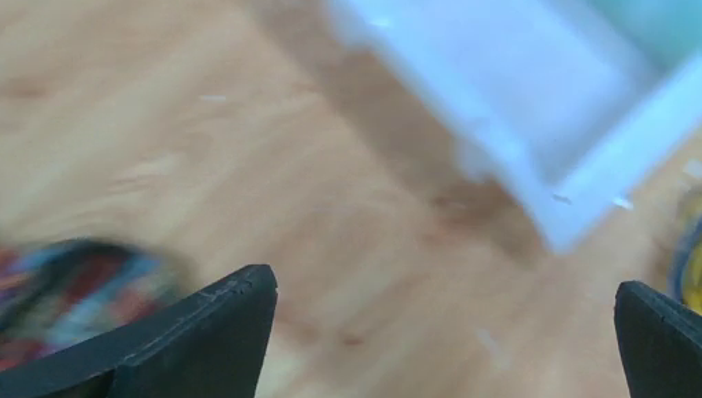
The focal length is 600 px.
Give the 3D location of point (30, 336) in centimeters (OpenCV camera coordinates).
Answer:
(-13.4, 5.9, 27.4)

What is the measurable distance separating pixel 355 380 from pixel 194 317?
180 millimetres

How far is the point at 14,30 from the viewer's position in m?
0.34

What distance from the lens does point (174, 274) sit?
300 mm

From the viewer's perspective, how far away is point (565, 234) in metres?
0.24

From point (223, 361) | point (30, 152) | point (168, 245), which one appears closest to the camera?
point (223, 361)

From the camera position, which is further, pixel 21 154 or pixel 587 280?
pixel 21 154

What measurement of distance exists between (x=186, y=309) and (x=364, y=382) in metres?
0.18

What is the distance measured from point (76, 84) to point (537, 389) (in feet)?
0.90

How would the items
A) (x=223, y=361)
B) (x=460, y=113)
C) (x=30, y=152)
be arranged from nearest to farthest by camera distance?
(x=223, y=361)
(x=460, y=113)
(x=30, y=152)

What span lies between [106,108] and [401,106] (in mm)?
150

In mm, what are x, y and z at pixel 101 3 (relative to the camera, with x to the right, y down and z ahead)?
(-128, -102, 336)

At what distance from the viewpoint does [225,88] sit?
0.32 m

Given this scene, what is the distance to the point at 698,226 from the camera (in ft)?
0.86

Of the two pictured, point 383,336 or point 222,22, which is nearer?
point 383,336

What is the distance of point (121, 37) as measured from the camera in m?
0.33

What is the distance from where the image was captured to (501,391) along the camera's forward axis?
0.27 metres

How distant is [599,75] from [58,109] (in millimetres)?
274

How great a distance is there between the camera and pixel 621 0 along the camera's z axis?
0.27 meters

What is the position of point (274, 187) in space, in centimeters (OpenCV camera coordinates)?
(-3.6, -0.5, 30.2)

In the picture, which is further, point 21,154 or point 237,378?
point 21,154

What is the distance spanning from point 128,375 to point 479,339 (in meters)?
0.21

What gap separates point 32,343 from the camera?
0.897 ft
